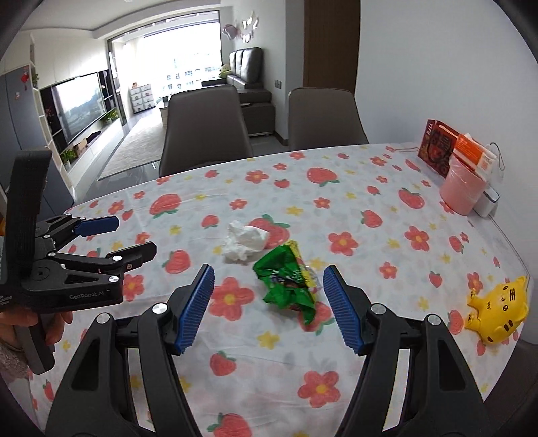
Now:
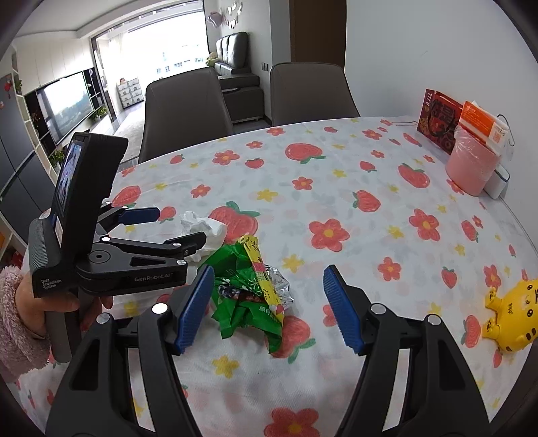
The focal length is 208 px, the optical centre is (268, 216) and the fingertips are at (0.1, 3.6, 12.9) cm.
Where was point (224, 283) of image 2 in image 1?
[273, 274]
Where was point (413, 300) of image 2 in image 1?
[406, 294]
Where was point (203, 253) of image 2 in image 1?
[249, 253]
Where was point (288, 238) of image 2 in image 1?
[313, 245]
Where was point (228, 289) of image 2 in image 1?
[276, 278]
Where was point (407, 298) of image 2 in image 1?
[401, 293]
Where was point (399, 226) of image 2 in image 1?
[397, 239]
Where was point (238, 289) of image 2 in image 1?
[283, 278]
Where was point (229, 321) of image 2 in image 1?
[282, 298]
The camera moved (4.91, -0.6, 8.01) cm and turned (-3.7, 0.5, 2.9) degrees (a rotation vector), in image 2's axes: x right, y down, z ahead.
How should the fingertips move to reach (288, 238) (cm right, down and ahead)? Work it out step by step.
Same point in image 1: (313, 245)
Lens distortion: small
With the camera's turn undone = (313, 245) rotated by (3.7, -0.5, -2.9) degrees = (312, 229)
Parallax in x = 312 - 288 = 24 px
Pixels from centre = 312 - 268 = 44 px
Depth = (focal length · move right - pixels from centre · move ahead) / parallax = (208 · 4.91 - 44 · 8.01) / 24 = (1021.28 - 352.44) / 24 = 668.84 / 24 = 27.9 cm
Right of the camera = (x - centre x) · depth / focal length = (288 - 268) · 27.9 / 208 = 2.7 cm
Down from the camera = (y - centre y) · depth / focal length = (238 - 216) · 27.9 / 208 = 3.0 cm
Offset = (right, down, depth) - fingertips = (2.7, 3.0, 27.9) - (0.1, 3.6, 12.9) = (2.6, -0.6, 15.0) cm
Is that point where the fingertips would close? no
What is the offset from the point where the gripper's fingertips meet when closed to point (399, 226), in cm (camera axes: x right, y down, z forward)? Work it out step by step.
Same point in image 1: (397, 239)
Lens distortion: too large to triangulate
Estimated depth ≈ 27.0 cm
Right of the camera ≈ 20.0 cm
Down from the camera ≈ 1.5 cm
Offset = (right, down, depth) - fingertips = (20.0, 1.5, 27.0) - (0.1, 3.6, 12.9) = (19.9, -2.1, 14.1) cm
Is that point where the fingertips would close? no
